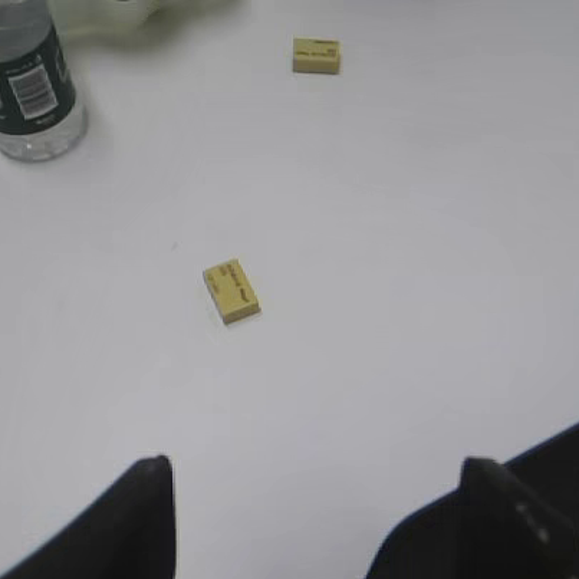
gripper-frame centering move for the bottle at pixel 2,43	Left 0.158 metres and up 0.074 metres.
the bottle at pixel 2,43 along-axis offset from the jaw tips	0.296 metres.
